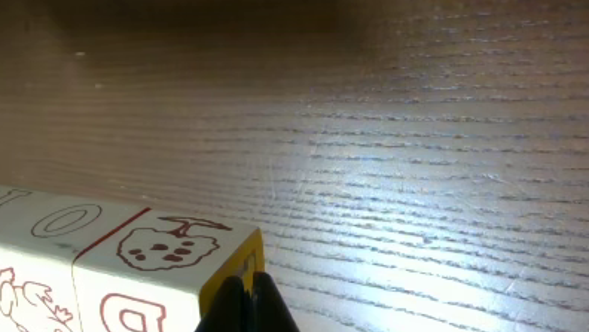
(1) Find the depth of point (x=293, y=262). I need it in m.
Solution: Roughly 0.206 meters
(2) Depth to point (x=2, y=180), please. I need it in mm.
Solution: Roughly 265 millimeters
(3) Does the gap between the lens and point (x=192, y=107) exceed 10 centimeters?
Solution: Yes
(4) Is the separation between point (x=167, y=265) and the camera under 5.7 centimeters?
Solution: No
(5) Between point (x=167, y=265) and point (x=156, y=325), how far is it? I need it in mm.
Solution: Roughly 12 millimeters
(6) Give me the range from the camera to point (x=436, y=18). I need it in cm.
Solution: Roughly 15.7 centimeters
